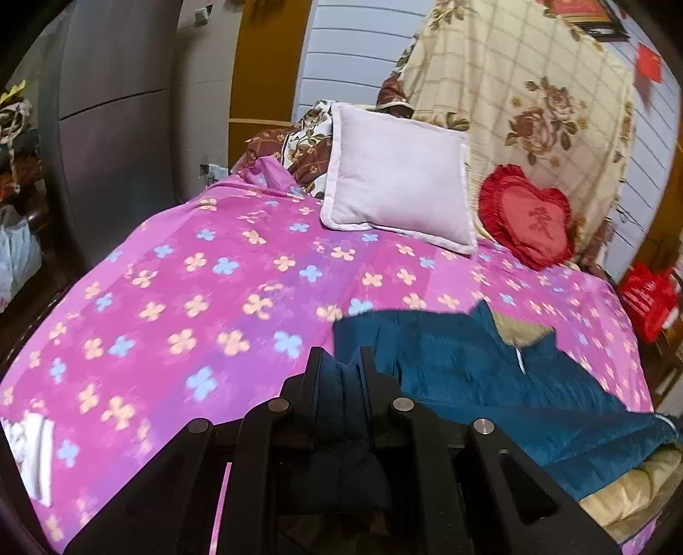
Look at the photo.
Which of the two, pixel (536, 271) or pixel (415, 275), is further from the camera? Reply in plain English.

The farther one is pixel (536, 271).

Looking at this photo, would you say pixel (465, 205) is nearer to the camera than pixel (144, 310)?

No.

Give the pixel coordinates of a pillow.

(397, 175)

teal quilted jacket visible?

Yes.

